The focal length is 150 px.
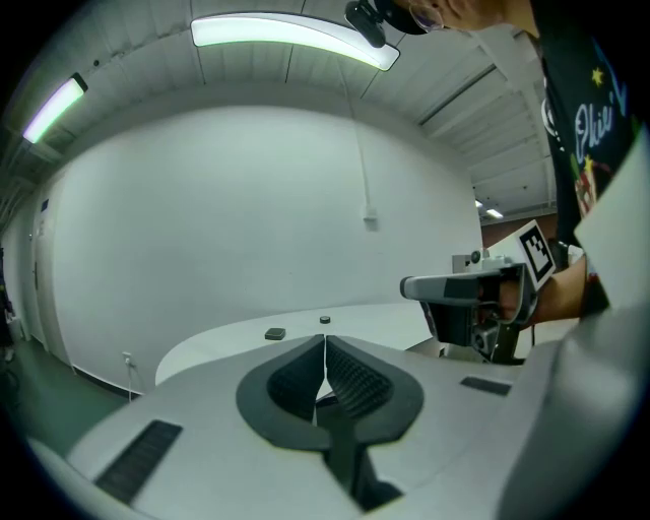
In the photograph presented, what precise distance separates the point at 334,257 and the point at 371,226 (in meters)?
0.333

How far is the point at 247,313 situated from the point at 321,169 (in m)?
0.977

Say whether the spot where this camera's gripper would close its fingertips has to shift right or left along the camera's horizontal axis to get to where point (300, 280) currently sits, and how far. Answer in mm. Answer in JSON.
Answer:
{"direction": "left", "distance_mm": 149}

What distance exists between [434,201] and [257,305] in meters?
1.640

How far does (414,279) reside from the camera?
0.146 meters

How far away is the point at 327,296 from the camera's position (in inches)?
34.84

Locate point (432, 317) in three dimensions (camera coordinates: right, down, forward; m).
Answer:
(0.125, 0.067, 0.151)

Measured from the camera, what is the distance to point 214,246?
722 millimetres

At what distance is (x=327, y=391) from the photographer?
0.871ft

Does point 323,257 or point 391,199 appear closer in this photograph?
point 323,257

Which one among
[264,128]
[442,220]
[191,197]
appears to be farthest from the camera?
[442,220]

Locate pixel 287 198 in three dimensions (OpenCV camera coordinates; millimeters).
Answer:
(-217, -358, 838)

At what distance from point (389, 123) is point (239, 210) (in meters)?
1.543

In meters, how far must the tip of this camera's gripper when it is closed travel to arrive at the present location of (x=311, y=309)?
0.787

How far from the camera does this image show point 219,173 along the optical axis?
0.727 meters

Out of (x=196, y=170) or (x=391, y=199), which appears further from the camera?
(x=391, y=199)

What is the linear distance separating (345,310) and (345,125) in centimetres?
135.6

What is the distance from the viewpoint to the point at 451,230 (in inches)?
49.25

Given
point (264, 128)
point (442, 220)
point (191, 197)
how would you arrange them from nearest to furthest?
point (191, 197), point (264, 128), point (442, 220)

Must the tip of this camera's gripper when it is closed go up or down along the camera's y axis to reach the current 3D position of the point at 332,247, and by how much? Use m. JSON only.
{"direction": "up", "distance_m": 0.129}

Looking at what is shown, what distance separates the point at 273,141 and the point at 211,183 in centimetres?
46.9

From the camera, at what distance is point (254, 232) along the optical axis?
783 mm

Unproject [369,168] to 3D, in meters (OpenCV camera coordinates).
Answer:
(0.322, -0.677, 1.002)

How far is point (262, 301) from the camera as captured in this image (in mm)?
784

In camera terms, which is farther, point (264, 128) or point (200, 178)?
point (264, 128)

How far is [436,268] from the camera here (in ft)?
3.798

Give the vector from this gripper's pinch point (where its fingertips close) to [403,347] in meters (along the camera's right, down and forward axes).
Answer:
(0.236, 0.221, 0.297)
